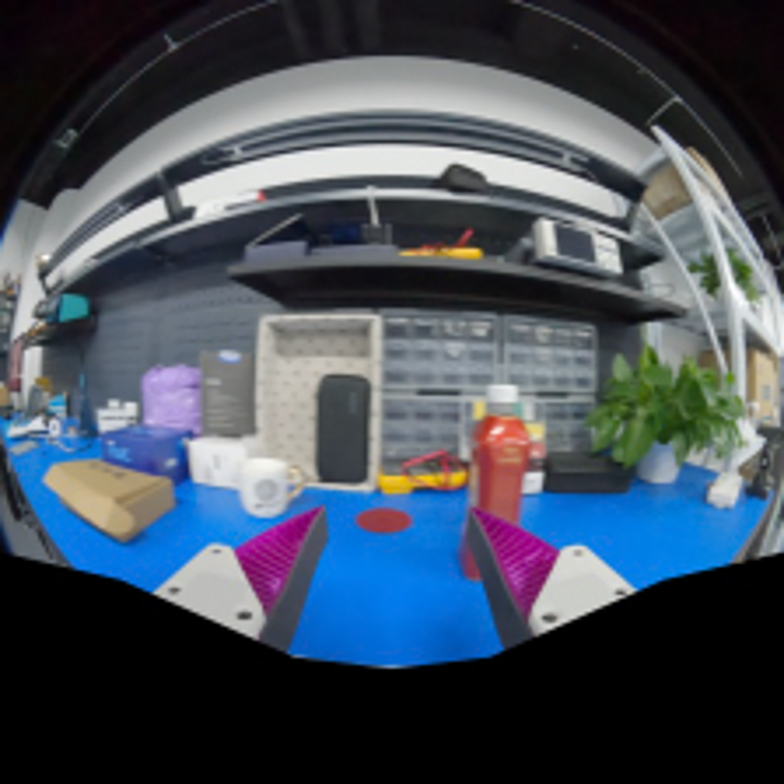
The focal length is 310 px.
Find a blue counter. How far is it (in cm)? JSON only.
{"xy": [404, 579], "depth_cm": 30.2}
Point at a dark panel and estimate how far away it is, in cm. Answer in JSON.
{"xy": [323, 397], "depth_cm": 59.8}
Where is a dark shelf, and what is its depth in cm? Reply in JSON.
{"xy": [456, 271], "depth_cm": 56.1}
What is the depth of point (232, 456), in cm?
54.1
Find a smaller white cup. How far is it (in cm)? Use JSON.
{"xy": [264, 488], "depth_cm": 42.5}
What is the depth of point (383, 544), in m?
0.39
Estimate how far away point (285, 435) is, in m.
0.68
